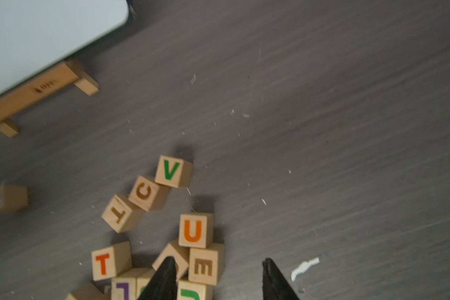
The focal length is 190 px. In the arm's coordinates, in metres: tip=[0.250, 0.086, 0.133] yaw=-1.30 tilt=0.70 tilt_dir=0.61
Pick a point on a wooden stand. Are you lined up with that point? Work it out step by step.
Wooden stand: pixel (64, 73)
Spot straight below the gripper: (257, 227)
Error right in the image ≈ -0.227 m
Error up in the image ≈ 0.167 m
Image right, in the arm's axes = (cos(yaw), sin(yaw)) = (cos(-1.30), sin(-1.30)) = (0.267, -0.964)
Image up, in the arm's axes = (-sin(yaw), cos(yaw)) = (0.964, 0.267)
Move = error right × image right + error up × image up = -0.227 × (0.267, -0.964) + 0.167 × (0.964, 0.267) = (0.100, 0.263) m
Target = tip + move = (0.250, 0.086) + (0.100, 0.263) = (0.350, 0.349) m
Distance to move = √(0.100² + 0.263²) = 0.281 m
Lined up (within 0.02 m)? 0.281 ≥ 0.02, so no
